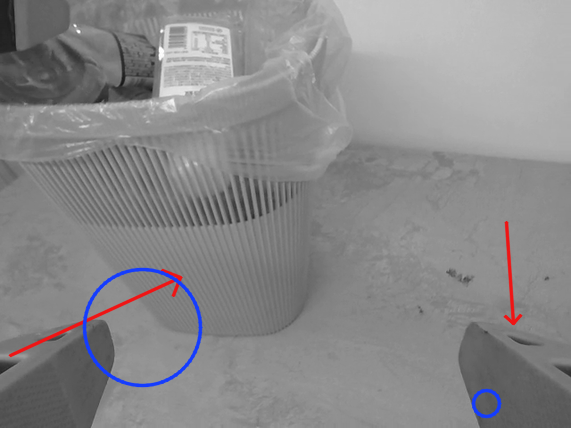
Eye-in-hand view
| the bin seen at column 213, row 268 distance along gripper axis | 17.8cm |
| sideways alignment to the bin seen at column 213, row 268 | left 6.3cm |
